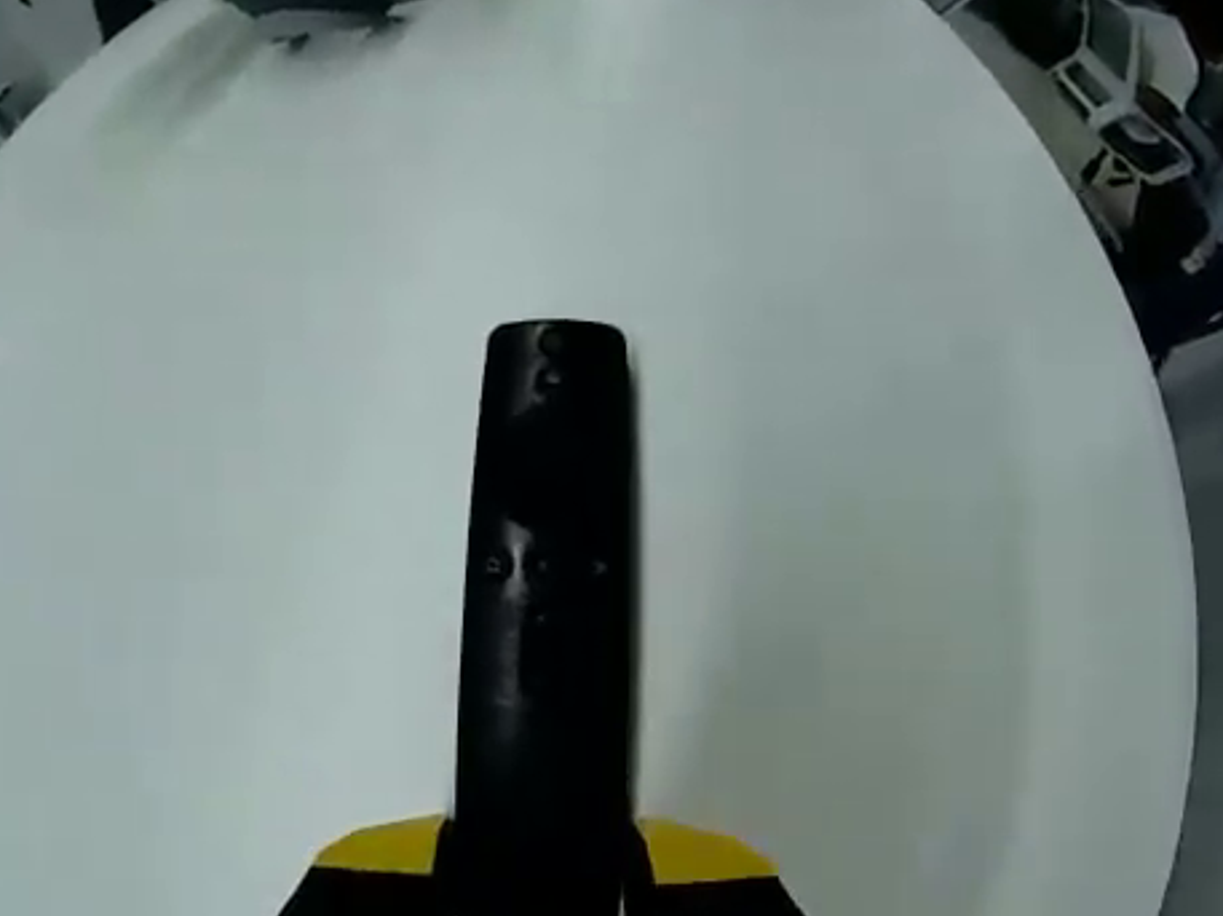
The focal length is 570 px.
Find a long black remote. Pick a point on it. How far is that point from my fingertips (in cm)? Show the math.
Where the fingertips would meet: at (539, 754), depth ≈ 12.4 cm
Long black remote: at (541, 820), depth ≈ 10.6 cm
Forward = object depth - fingertip depth = 10.6 - 12.4 = -1.8 cm
Right of the fingertips ≈ 0.1 cm
Down from the fingertips ≈ 0.8 cm
Straight-line distance = sqrt(forward^2 + right^2 + down^2) = sqrt((-1.8)^2 + 0.1^2 + 0.8^2) = 2.0 cm
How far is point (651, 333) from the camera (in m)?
0.159
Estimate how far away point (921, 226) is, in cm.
17.1
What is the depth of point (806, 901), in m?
0.114
